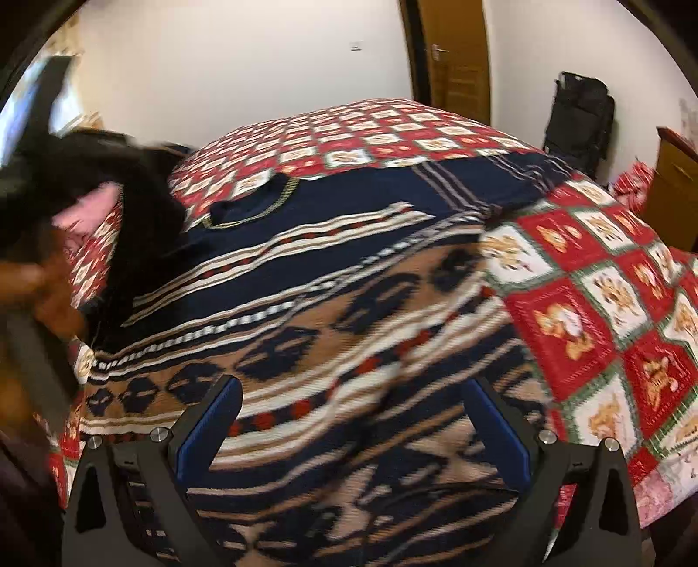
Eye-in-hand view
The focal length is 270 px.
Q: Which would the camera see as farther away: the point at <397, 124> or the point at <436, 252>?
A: point at <397, 124>
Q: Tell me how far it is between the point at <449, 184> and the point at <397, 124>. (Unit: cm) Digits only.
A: 43.0
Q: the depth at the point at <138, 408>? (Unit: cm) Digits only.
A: 16.9
